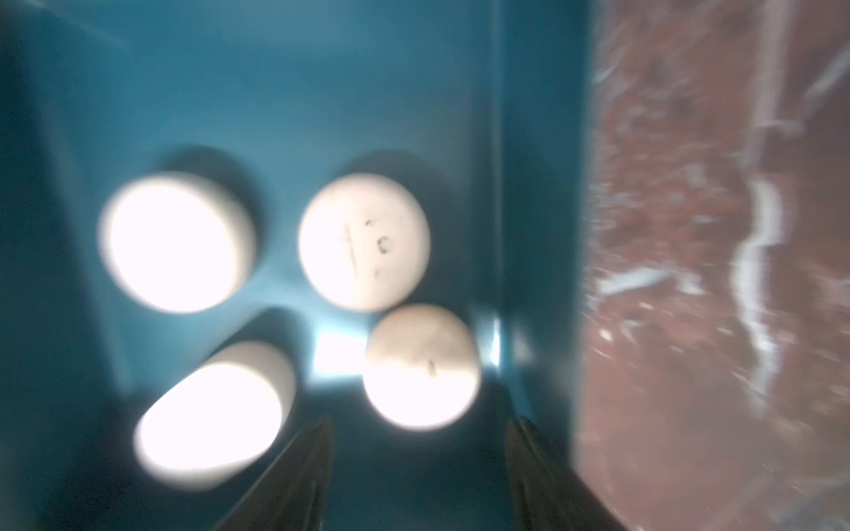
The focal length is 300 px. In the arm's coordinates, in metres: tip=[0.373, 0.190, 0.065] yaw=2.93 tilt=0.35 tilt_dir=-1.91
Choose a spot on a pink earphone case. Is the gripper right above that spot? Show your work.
Pink earphone case: pixel (421, 366)
Where the gripper would land: (416, 388)
Offset right in the picture: about 0.002 m
Offset up in the picture: about 0.009 m
Picture right, in the arm's axes = (cos(yaw), sin(yaw)) = (cos(2.93), sin(2.93)) = (-0.978, 0.210)
Picture up, in the arm's axes = (-sin(yaw), cos(yaw)) = (-0.210, -0.978)
Move = offset right * picture right + offset up * picture up = 0.002 * (-0.978, 0.210) + 0.009 * (-0.210, -0.978) = (-0.004, -0.008) m
Target = tip + move = (0.373, 0.190) + (-0.004, -0.008) = (0.369, 0.182) m
Length of the move = sqrt((-0.004)^2 + (-0.008)^2) = 0.009 m
Lined up (within 0.02 m)? 0.009 < 0.02, so yes
